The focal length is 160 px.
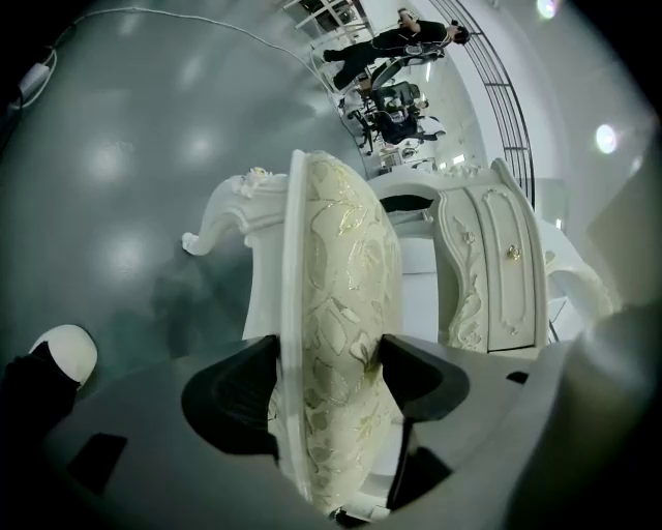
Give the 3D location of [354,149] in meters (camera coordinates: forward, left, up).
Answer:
(1.467, -0.261, 1.240)

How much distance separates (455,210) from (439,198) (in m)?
0.071

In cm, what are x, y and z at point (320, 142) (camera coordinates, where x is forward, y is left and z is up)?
(87.9, 6.7, 80.2)

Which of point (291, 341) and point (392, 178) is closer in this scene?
point (291, 341)

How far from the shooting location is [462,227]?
0.952ft

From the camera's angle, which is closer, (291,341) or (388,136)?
(291,341)

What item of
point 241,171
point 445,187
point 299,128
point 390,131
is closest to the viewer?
point 445,187

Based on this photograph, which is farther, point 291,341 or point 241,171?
point 241,171

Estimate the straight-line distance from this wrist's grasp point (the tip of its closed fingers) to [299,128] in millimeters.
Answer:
1005

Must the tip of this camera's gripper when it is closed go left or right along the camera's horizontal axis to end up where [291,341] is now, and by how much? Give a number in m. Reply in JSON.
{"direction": "left", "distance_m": 0.027}

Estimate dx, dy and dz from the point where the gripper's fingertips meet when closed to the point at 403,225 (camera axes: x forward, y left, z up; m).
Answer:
(0.619, -0.361, 0.246)

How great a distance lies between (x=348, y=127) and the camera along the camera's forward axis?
4.418 feet

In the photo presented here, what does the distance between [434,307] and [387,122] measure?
7.056 feet

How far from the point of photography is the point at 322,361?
70mm

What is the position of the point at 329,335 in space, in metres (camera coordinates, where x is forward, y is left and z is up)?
(0.072, 0.000, -0.035)

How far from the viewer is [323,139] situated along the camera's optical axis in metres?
0.913

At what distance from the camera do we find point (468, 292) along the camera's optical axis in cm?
27.2

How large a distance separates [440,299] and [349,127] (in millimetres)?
1832

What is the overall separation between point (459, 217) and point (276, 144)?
0.732 metres

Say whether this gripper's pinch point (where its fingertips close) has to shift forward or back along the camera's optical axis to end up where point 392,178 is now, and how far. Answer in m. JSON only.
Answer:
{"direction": "forward", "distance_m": 0.305}

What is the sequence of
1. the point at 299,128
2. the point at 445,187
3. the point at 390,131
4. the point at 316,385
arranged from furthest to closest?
1. the point at 390,131
2. the point at 299,128
3. the point at 445,187
4. the point at 316,385

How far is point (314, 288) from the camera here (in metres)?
0.077

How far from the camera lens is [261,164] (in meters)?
0.509

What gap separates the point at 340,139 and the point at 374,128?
37.03 inches

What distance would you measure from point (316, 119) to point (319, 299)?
1261mm

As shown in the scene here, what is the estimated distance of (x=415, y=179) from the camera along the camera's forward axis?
1.254ft

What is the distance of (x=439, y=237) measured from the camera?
335mm
